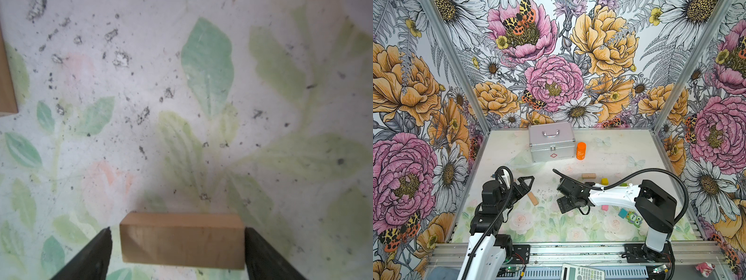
Sideways move to line up with the tan plank seen at (180, 242), please. I need it in mm. Digits only. Count left as positive.

-3

